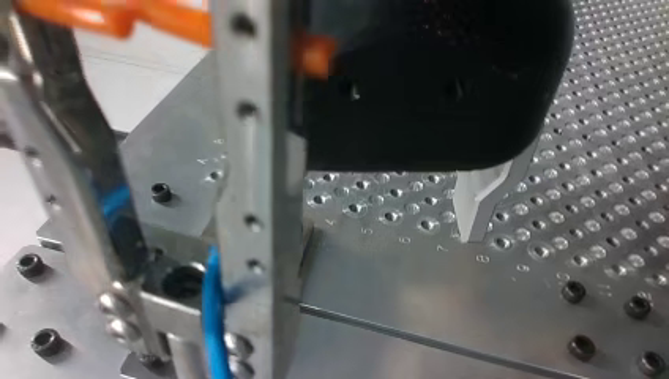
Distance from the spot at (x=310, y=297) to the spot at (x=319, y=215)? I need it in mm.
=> 53 mm
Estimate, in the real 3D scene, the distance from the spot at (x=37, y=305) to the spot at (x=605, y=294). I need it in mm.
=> 259 mm
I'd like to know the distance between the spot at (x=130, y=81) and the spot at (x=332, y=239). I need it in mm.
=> 1564 mm
